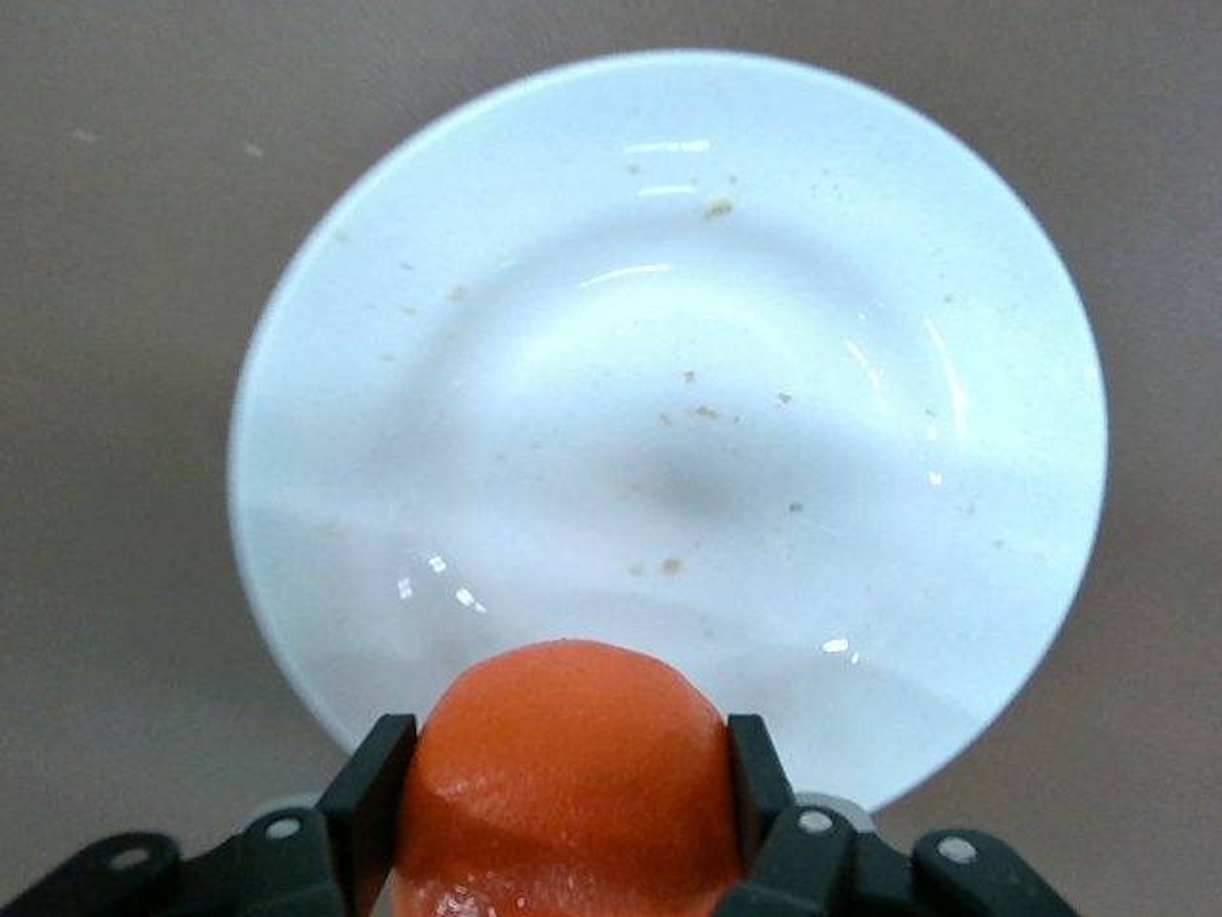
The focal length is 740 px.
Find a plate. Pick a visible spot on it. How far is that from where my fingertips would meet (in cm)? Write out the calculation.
Where the fingertips would meet: at (570, 746), depth ≈ 16.4 cm
Plate: at (667, 365), depth ≈ 19.7 cm
Ahead = object depth - fingertip depth = 19.7 - 16.4 = 3.3 cm
Right of the fingertips ≈ 2.4 cm
Down from the fingertips ≈ -8.9 cm
Straight-line distance = sqrt(ahead^2 + right^2 + down^2) = sqrt(3.3^2 + 2.4^2 + (-8.9)^2) = 9.8 cm
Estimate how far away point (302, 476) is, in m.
0.19
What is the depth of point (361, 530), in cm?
20.2
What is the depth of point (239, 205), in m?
0.20
